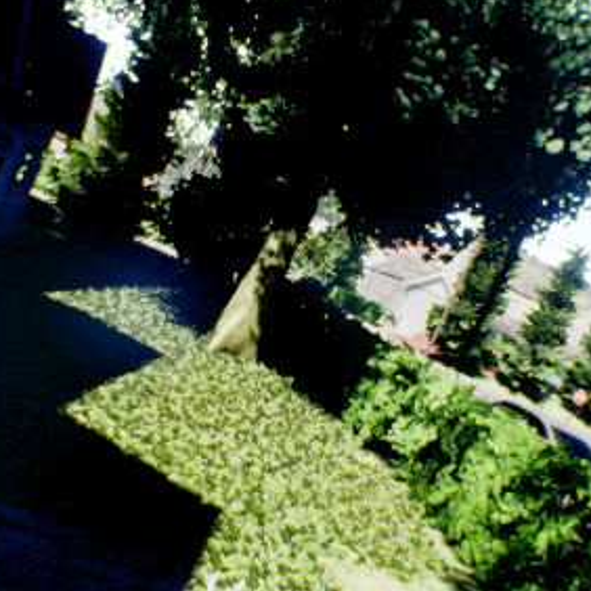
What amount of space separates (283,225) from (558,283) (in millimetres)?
36612

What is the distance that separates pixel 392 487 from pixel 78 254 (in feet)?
42.9

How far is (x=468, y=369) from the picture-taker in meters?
47.8

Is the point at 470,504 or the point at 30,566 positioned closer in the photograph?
the point at 30,566

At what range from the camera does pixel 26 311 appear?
407 inches

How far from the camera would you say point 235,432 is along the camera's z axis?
9200mm

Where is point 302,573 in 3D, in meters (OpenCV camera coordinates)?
(0.06, 2.47, 5.99)

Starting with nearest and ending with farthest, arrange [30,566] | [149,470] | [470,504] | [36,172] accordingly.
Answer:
[30,566] → [149,470] → [470,504] → [36,172]

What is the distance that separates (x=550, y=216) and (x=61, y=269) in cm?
1080

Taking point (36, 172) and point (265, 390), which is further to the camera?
point (36, 172)

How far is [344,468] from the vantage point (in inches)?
390

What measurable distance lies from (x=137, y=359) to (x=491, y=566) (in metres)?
6.03

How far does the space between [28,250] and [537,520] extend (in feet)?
42.9

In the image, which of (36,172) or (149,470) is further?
(36,172)

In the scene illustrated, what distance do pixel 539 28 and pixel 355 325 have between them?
6.48 metres

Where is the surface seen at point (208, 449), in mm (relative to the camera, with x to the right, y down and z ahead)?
(-1059, 1854, 8052)

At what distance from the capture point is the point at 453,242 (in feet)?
55.2

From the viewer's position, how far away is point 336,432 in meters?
11.8

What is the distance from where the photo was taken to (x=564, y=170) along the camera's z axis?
42.0ft

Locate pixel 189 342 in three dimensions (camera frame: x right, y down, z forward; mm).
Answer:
(-2201, 972, 13754)

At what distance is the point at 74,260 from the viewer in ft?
58.6

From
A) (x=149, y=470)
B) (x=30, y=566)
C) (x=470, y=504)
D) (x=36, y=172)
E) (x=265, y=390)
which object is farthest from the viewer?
(x=36, y=172)

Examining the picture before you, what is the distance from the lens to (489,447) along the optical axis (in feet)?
28.0
